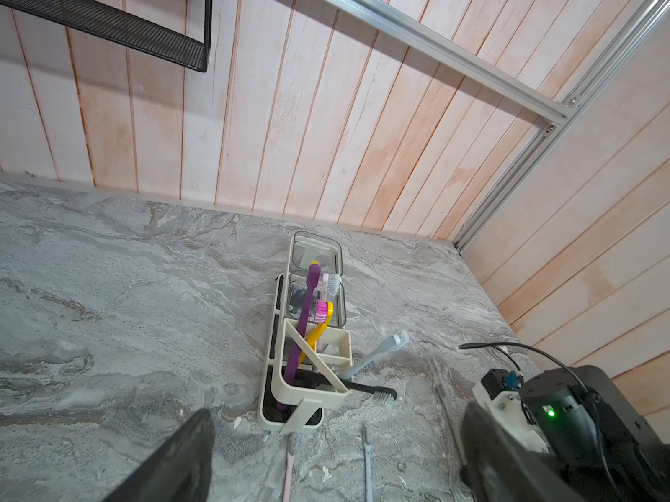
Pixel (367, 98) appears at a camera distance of 53.1 centimeters.
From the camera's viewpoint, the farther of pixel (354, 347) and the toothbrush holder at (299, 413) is pixel (354, 347).
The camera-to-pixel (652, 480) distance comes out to 19.7 centimeters.
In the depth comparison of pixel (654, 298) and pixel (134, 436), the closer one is pixel (134, 436).
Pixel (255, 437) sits 32.2 centimeters from the camera.
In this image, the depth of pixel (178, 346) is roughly 36.0 centimeters.
